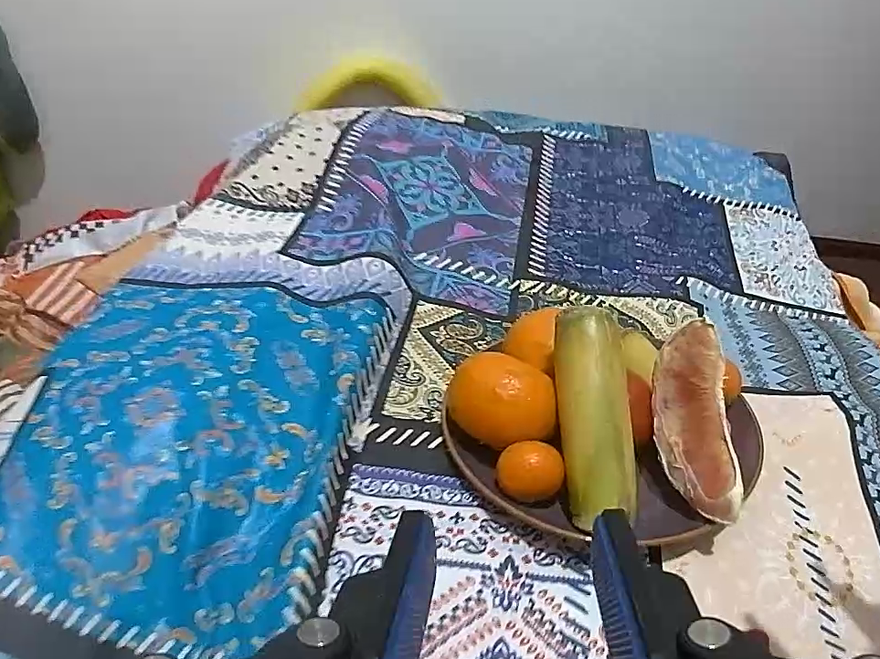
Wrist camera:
Down or up: in the picture, where is the dark plate @ (x=664, y=518) compared with the orange @ (x=497, y=399)? -> down
In relation to the orange @ (x=497, y=399), is the dark plate @ (x=664, y=518) right or left in the image? -> right
The peeled pomelo segment @ (x=690, y=423) is where the orange @ (x=497, y=399) has to end up. Which way does it move, left or right? -> right
Does the orange @ (x=497, y=399) exceed the width that fits between gripper fingers opened to 45 millimeters? -> yes
